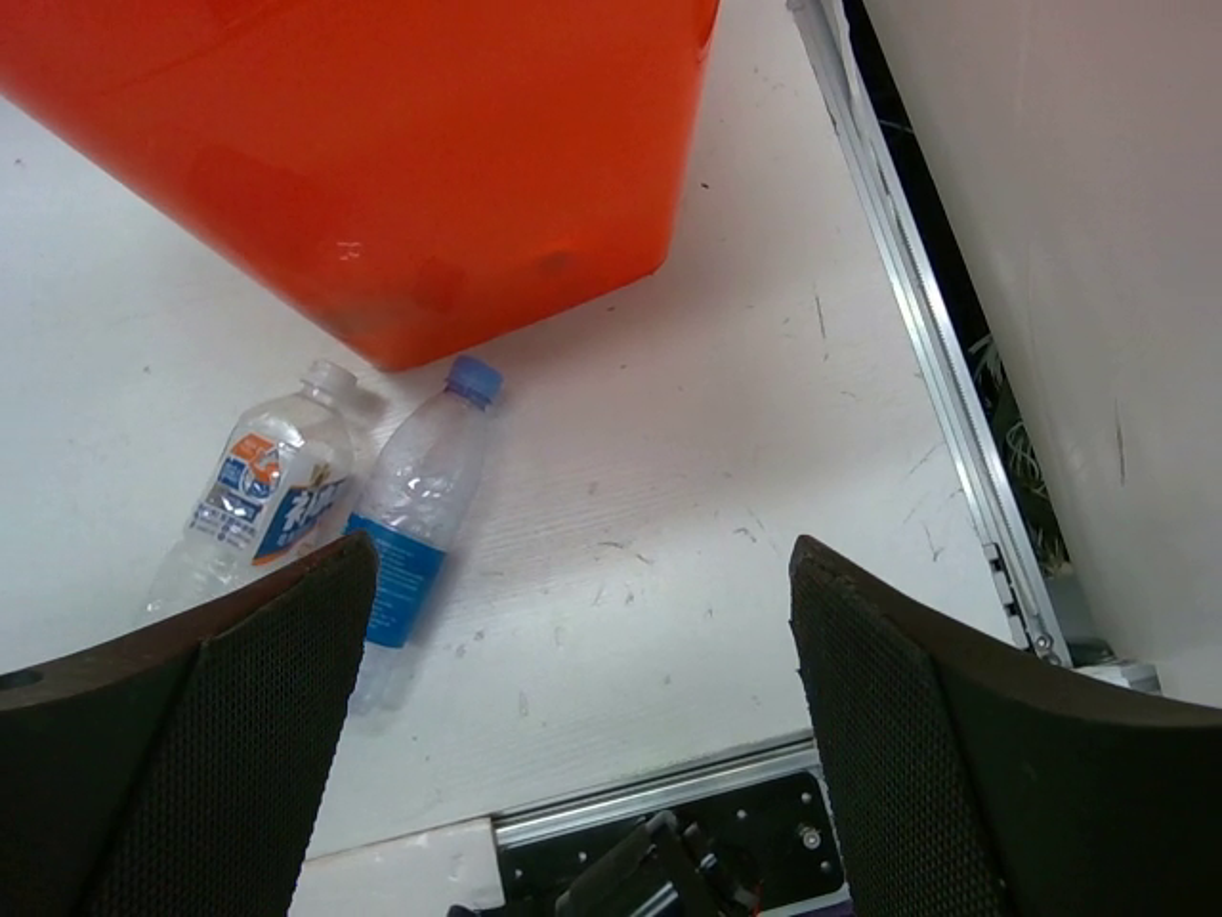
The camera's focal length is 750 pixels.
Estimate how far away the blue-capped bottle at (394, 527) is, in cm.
44.1
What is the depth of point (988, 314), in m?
0.543
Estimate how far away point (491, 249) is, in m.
0.393
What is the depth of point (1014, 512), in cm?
50.0
